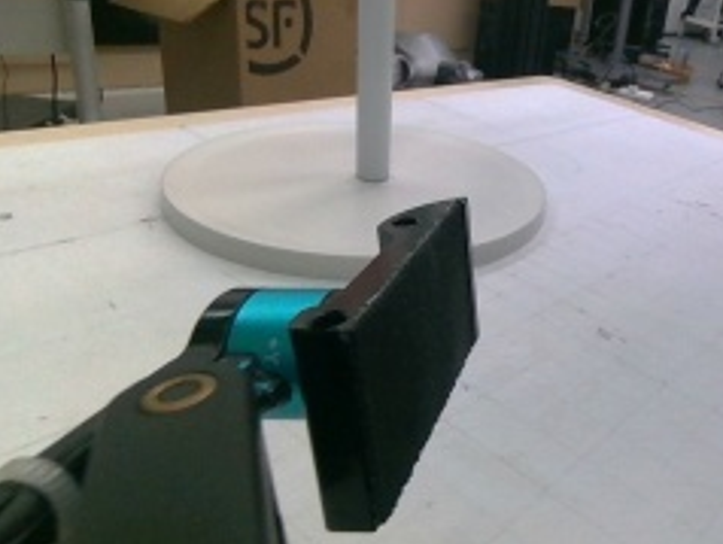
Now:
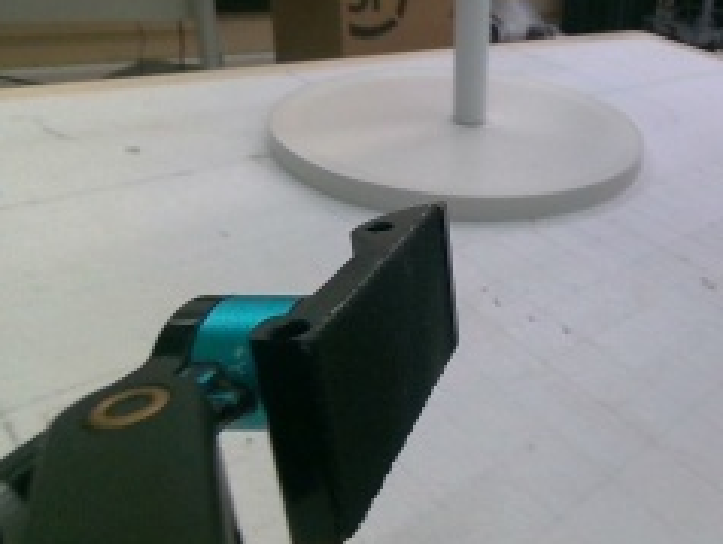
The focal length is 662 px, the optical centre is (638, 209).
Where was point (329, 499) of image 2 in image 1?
on the gripper
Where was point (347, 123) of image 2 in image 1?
[245, 182]
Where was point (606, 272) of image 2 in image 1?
[506, 326]
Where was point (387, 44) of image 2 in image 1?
[290, 81]
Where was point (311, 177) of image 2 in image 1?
[206, 241]
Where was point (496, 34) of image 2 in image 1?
[406, 72]
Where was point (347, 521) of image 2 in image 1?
on the gripper
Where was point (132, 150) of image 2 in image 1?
[4, 217]
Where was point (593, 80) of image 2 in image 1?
[499, 130]
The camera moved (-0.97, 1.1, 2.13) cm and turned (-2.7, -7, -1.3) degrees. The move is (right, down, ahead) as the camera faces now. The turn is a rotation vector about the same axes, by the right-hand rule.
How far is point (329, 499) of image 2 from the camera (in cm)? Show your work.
Same point in image 1: it moves with the camera, so can't triangulate
Depth ≈ 6.9 cm
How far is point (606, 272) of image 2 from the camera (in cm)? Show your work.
Same point in image 1: (506, 326)
Lens distortion: small
Without the rotation = (506, 326) rotated by (2.7, 7, 1.3) degrees = (587, 290)
Shift in x = 587 - 606 = -19 px
Pixels from centre = 587 - 638 = -51 px
Depth = (focal length * move right - pixels from centre * move ahead) / shift = (662 * (-0.97) - (-51) * 2.13) / (-19) = (-642.14 - (-108.63)) / (-19) = -533.51 / (-19) = 28.1 cm
